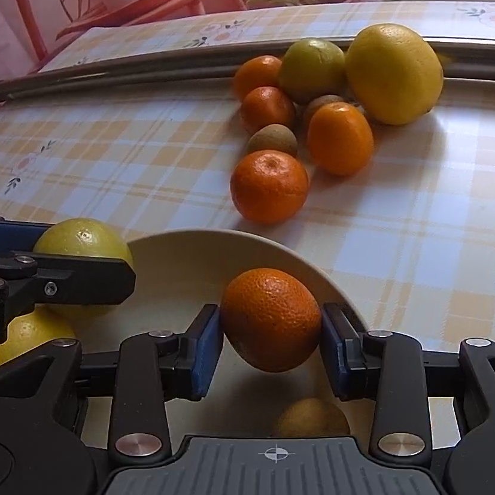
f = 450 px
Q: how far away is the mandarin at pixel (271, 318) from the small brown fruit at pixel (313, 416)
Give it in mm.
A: 44
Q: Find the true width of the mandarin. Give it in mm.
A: 29
